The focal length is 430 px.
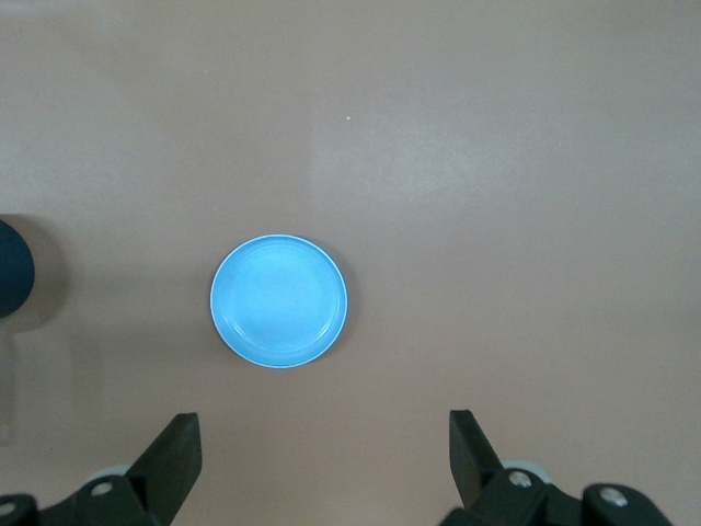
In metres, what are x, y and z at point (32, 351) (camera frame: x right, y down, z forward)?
(-0.492, 0.132, 0.643)

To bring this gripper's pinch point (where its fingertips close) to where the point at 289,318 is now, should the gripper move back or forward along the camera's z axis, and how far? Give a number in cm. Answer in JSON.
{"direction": "forward", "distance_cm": 47.2}

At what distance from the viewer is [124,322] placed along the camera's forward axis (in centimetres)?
64.0

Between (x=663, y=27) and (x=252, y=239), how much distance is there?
0.656 metres

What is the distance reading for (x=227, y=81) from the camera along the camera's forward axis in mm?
595

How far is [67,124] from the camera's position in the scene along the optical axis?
59.8 centimetres

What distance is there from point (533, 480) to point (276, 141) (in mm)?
576

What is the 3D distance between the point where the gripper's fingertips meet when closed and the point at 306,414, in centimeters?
53.7

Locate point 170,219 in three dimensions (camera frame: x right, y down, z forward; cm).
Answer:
(-26.8, -6.6, 62.0)

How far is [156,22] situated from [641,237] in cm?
77.2

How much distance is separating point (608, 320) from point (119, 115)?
79.1 cm

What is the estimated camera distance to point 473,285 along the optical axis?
643 mm

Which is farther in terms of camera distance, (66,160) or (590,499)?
(66,160)

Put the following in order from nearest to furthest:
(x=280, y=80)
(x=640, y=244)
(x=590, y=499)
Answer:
(x=590, y=499) → (x=280, y=80) → (x=640, y=244)

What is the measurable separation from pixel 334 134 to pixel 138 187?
295 mm

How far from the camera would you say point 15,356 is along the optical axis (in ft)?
2.110

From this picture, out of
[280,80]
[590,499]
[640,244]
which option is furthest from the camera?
[640,244]

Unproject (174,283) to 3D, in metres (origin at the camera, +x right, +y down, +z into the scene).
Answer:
(-0.267, 0.028, 0.633)

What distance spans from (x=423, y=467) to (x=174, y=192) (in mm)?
577

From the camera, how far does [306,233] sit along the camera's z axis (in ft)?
2.054

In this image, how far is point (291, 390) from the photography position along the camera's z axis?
661 mm

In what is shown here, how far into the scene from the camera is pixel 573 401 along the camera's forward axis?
67.4 cm

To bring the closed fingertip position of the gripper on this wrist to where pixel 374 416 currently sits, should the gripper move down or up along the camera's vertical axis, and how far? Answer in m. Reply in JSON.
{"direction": "down", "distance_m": 0.181}

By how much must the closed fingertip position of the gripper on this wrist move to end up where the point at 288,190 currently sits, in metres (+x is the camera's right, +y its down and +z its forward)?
(-0.083, -0.168, 0.453)

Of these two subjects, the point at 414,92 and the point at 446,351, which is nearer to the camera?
the point at 414,92

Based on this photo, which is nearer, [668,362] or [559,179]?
[559,179]

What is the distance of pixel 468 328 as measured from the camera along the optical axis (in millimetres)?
653
